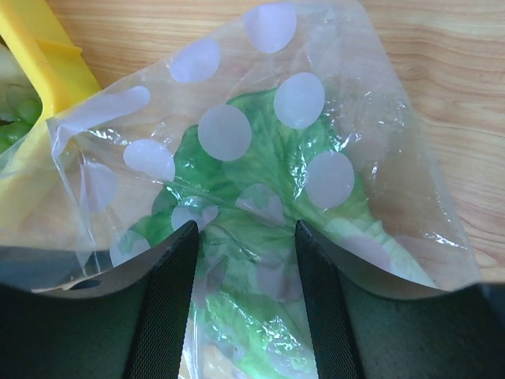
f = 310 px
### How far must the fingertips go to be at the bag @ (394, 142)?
9.5 centimeters

